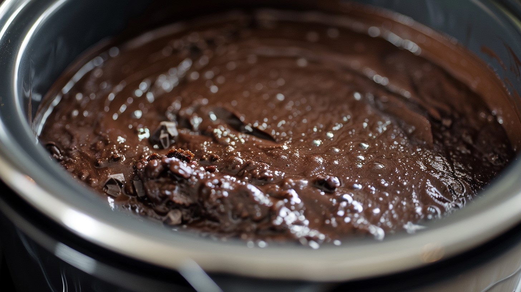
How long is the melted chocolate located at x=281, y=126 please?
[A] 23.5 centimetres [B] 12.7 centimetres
A
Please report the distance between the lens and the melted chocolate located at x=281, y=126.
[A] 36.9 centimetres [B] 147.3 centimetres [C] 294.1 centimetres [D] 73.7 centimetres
A
